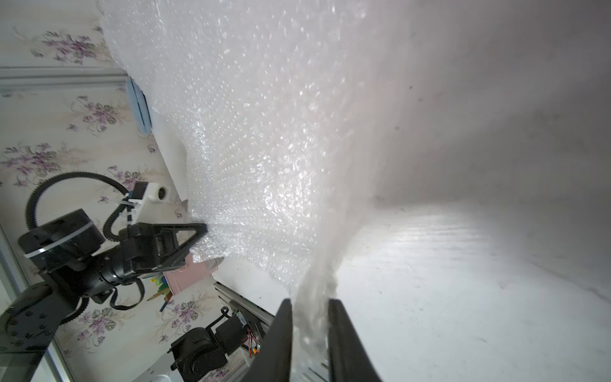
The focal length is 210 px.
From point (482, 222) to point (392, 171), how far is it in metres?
0.043

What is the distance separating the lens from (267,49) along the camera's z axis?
5.35 inches

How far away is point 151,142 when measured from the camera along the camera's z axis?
74.0cm

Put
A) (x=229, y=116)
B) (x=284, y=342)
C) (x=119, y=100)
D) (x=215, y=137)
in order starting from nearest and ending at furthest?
1. (x=284, y=342)
2. (x=229, y=116)
3. (x=215, y=137)
4. (x=119, y=100)

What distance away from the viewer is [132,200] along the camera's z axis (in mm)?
351

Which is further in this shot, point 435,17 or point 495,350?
point 495,350

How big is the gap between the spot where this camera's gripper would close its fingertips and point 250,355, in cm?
46.3

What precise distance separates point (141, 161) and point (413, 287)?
0.864 metres

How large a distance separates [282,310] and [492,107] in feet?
0.350

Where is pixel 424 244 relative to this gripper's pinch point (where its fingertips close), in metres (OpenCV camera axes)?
(0.064, -0.023, 0.021)

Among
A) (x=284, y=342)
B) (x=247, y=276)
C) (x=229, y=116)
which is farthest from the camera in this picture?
(x=247, y=276)

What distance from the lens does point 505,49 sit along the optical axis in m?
0.071

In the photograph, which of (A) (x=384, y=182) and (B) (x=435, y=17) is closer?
(B) (x=435, y=17)

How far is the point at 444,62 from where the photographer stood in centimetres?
8.4

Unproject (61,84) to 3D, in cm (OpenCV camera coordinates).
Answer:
(-72.4, -29.2, 63.5)

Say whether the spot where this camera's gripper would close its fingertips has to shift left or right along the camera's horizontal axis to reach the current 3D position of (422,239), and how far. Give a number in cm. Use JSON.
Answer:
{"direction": "right", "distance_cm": 6.3}

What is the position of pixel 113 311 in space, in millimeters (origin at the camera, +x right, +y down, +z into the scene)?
(-558, 327, 619)

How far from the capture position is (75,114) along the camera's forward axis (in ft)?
2.116

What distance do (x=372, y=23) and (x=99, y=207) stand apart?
0.858 metres

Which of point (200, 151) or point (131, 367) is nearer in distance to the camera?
point (200, 151)

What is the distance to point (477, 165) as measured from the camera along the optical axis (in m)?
0.087

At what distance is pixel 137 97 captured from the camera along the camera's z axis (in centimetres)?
56.9

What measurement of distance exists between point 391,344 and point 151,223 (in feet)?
1.165

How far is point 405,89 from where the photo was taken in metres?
0.096

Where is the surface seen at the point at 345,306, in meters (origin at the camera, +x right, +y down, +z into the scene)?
(0.035, 0.096, 0.190)

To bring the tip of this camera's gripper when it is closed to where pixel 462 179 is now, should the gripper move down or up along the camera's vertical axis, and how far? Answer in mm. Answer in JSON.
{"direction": "up", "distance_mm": 55}

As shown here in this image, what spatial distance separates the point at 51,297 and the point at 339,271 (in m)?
0.385
